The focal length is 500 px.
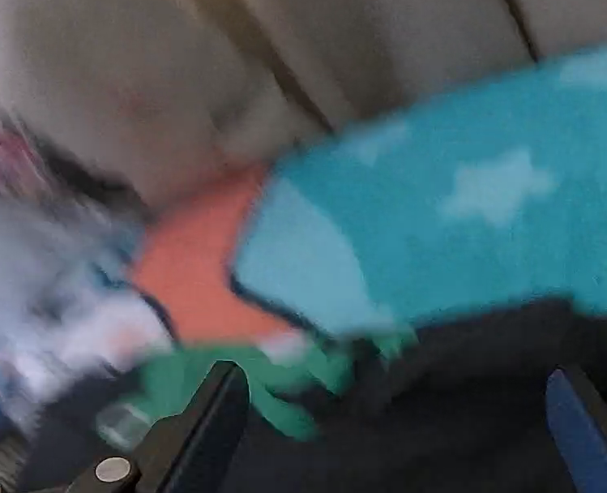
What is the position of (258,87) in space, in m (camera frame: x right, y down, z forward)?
(-0.036, -0.118, 0.360)

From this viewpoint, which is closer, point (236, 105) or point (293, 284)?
point (293, 284)

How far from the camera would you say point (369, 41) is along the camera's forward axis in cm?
33.6

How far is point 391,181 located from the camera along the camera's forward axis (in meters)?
0.29

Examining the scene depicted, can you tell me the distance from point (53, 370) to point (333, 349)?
292mm

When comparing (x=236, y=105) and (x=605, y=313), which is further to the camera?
(x=236, y=105)

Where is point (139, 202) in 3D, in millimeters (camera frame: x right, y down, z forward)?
(-141, -36, 412)

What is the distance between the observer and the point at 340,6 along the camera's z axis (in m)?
0.32

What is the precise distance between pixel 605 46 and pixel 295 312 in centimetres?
26.2

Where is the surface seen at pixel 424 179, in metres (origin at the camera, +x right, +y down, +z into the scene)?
(0.068, -0.038, 0.274)

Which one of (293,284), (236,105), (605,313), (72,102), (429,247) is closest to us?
(605,313)

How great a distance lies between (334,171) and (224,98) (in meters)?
0.10

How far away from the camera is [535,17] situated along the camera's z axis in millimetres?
295

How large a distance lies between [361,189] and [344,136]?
0.07 meters

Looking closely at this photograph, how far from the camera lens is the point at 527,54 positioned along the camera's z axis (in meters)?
0.32

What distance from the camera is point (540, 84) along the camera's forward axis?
0.899ft

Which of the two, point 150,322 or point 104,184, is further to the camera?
point 104,184

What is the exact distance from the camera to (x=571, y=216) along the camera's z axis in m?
0.20

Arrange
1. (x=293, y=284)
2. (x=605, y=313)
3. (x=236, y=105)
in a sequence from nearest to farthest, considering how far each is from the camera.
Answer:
(x=605, y=313) < (x=293, y=284) < (x=236, y=105)

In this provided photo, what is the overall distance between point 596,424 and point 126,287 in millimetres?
366

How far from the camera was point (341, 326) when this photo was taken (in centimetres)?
23.4

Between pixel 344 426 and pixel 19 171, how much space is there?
0.34 metres

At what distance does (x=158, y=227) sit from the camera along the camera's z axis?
16.74 inches
